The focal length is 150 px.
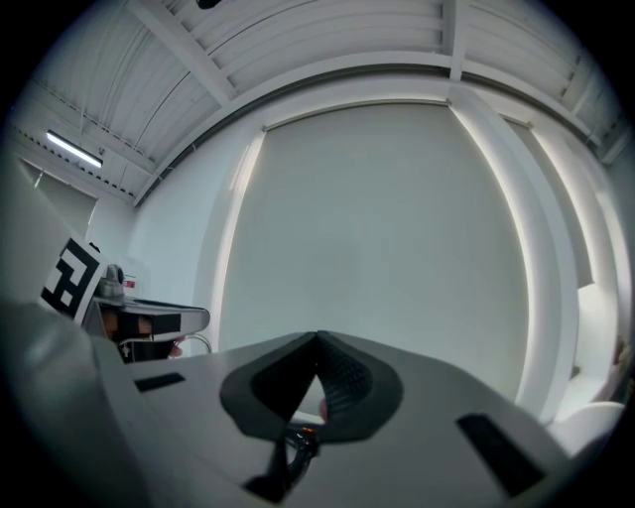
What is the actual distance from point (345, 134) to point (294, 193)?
51.0cm

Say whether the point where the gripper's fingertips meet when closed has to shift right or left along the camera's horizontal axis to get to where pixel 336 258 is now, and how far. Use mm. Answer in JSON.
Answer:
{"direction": "right", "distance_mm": 77}

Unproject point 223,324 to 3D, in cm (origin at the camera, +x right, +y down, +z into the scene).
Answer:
(-49.3, 36.5, 65.9)

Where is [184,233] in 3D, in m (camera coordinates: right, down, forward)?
(-0.842, -0.130, 0.747)

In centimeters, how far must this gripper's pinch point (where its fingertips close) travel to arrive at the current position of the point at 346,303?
44.9

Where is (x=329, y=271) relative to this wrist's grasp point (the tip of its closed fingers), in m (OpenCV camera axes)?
(0.050, 0.012, 0.468)

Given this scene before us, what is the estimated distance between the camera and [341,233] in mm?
602

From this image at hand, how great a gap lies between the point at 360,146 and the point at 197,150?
5.509ft

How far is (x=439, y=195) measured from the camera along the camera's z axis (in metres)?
0.52

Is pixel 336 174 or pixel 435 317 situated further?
pixel 336 174

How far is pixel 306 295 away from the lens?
1.894ft

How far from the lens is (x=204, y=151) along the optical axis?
104.7 centimetres

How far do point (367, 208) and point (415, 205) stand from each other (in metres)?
0.20

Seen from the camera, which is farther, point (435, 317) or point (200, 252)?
point (200, 252)

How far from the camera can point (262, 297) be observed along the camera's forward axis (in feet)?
2.08

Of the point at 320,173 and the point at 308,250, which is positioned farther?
the point at 320,173

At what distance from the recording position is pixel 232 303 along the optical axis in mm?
674

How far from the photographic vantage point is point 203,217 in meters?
0.70

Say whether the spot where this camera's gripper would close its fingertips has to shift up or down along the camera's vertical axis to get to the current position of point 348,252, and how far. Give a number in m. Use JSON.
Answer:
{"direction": "up", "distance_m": 0.061}

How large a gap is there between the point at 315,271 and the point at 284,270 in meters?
0.14

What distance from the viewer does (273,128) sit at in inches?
40.24

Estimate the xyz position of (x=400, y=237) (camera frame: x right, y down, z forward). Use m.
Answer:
(0.311, -0.065, 0.530)

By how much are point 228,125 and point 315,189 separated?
1311mm

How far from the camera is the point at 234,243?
773mm

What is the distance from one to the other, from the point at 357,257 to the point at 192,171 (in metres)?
1.53
